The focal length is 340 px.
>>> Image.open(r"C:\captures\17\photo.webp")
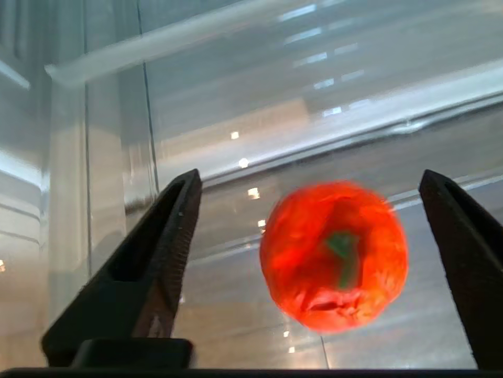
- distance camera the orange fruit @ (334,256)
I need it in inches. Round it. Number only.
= 6
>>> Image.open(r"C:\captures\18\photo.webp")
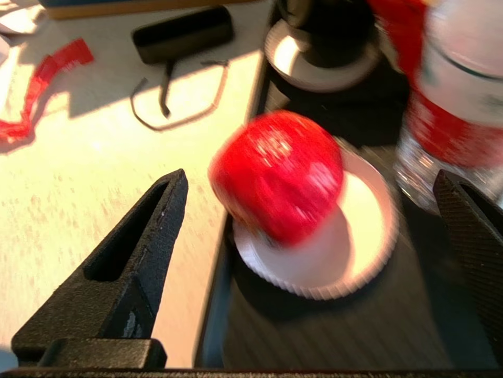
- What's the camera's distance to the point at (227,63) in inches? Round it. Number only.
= 15
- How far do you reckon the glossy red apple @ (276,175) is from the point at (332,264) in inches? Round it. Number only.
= 3
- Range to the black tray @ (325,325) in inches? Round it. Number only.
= 8
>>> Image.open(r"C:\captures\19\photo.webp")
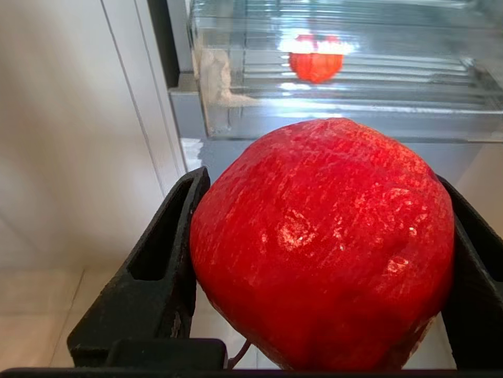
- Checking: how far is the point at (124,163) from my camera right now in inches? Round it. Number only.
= 32
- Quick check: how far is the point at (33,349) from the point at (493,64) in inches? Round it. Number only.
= 55
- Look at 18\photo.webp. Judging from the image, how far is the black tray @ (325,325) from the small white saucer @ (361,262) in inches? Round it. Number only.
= 2
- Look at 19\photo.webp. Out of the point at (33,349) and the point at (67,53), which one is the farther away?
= point at (33,349)
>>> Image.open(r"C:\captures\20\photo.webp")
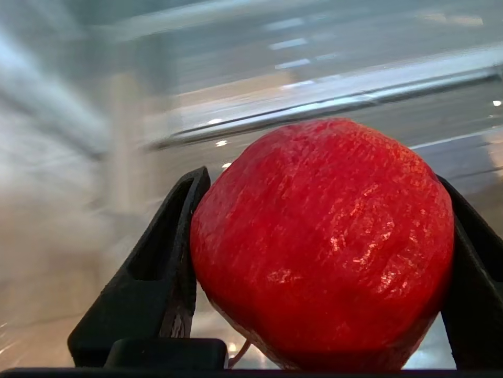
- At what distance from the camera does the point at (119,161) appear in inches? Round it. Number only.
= 16
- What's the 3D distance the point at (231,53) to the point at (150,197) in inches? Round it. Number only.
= 7
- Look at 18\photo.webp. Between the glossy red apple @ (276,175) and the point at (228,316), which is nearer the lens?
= glossy red apple @ (276,175)
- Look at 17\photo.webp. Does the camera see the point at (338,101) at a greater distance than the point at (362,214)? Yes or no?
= Yes
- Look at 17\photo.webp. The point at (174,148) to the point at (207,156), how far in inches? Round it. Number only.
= 1
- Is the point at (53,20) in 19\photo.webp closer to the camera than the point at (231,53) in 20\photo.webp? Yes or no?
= No
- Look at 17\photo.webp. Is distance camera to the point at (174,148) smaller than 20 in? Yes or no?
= Yes
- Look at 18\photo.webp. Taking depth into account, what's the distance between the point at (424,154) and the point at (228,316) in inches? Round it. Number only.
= 7
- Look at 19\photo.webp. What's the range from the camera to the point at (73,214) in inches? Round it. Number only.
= 38
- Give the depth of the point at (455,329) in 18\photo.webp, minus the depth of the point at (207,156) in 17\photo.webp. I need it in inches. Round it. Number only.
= -3
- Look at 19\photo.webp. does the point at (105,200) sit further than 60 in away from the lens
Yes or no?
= No
